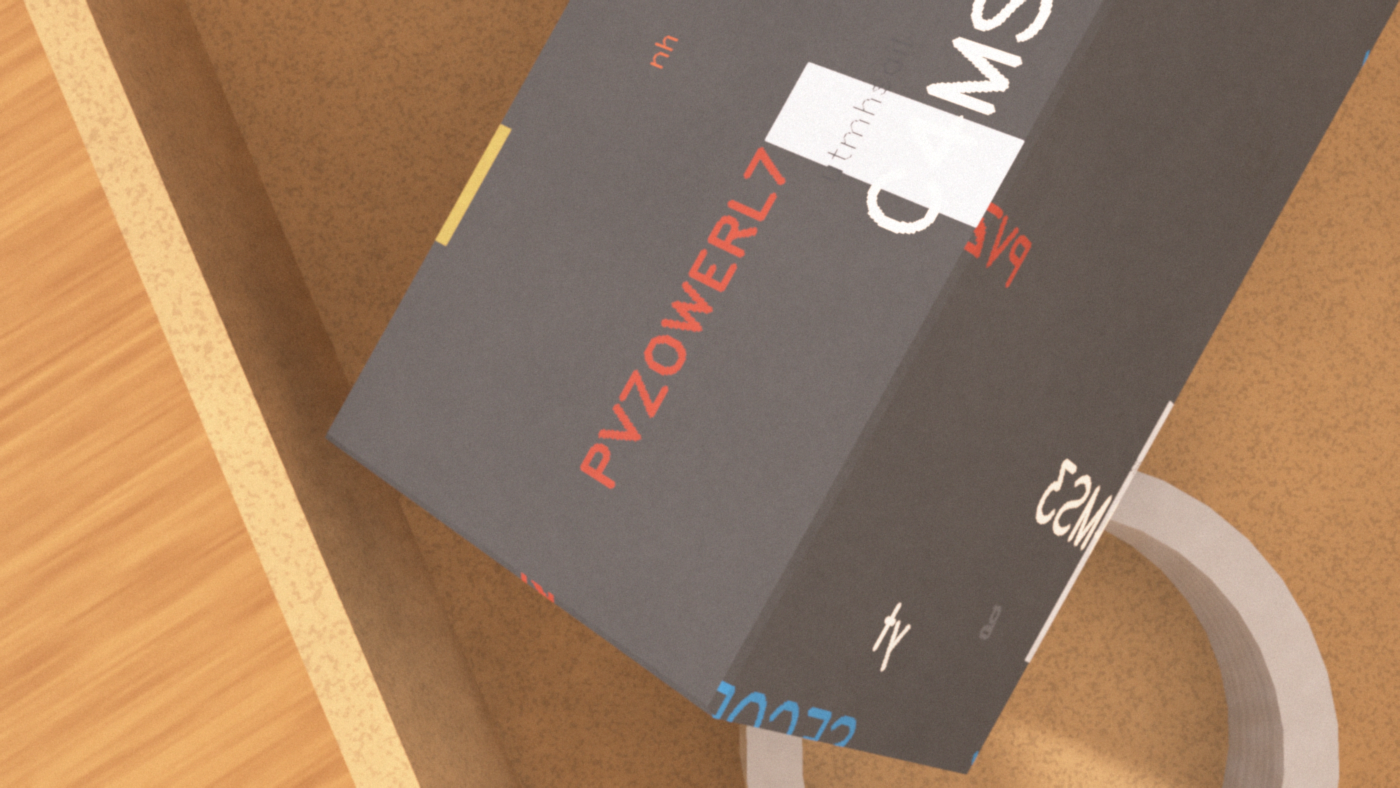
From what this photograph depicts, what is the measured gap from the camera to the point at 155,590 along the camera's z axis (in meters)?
0.27

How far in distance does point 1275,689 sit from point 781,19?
0.448 feet

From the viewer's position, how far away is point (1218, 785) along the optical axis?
26.6 centimetres

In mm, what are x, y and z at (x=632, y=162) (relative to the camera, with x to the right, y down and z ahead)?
(-8, -28, 185)

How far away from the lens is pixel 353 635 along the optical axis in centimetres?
19.3

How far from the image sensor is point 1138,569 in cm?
26.8

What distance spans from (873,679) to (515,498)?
4.8 centimetres

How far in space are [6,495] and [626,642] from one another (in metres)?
0.15

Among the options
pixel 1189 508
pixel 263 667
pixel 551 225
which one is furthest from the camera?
pixel 263 667

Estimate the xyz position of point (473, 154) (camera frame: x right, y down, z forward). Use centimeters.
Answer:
(-4.0, -4.2, 27.0)

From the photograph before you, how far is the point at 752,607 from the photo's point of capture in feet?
0.52

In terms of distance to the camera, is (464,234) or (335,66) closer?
(464,234)

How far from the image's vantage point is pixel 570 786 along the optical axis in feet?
0.86

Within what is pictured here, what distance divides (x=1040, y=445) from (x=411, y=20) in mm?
142

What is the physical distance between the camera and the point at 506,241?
0.19 meters

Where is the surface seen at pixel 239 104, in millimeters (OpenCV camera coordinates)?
(-80, -50, 269)

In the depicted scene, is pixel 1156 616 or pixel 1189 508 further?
pixel 1156 616

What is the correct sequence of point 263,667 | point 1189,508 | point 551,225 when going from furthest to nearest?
point 263,667 → point 1189,508 → point 551,225

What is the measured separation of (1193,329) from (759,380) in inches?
3.03

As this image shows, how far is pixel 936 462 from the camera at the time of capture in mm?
173

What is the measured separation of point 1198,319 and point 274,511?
0.413ft

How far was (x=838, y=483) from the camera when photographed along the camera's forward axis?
0.16m

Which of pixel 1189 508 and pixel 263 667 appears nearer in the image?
pixel 1189 508
